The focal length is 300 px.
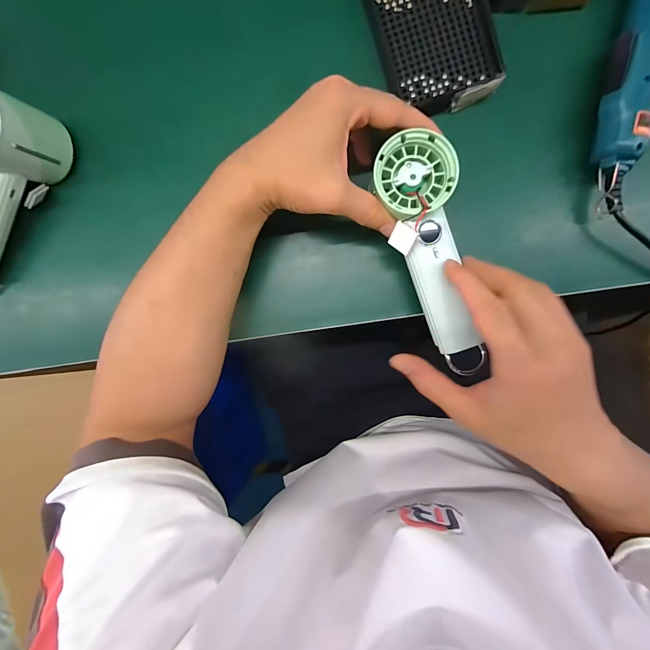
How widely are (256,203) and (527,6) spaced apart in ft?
0.967

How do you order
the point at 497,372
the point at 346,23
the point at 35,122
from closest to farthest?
the point at 497,372
the point at 35,122
the point at 346,23

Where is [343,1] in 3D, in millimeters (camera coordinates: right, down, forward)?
(18, -310, 289)

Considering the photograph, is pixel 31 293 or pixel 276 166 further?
pixel 31 293

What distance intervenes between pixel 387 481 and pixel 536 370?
20.2cm

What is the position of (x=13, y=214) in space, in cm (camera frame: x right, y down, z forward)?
(-29.5, -10.5, 28.6)

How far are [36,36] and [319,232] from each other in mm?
306

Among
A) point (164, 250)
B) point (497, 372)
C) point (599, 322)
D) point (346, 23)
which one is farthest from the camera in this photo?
point (599, 322)

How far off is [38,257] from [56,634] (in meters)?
0.310

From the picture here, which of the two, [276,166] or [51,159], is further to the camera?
[51,159]

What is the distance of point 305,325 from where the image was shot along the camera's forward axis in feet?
0.981

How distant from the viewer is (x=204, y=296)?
0.239m

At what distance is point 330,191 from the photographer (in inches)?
8.30

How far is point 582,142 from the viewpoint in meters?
0.265

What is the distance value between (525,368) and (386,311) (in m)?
0.125

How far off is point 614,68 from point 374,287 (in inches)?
10.21

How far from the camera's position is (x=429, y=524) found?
230mm

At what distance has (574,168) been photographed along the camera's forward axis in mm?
273

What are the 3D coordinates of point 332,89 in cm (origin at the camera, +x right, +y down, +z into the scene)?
(0.5, -15.5, 19.8)

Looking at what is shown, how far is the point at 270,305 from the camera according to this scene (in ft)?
0.961

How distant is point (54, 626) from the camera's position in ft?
0.553

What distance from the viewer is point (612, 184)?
0.252m

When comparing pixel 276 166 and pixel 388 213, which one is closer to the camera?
pixel 276 166
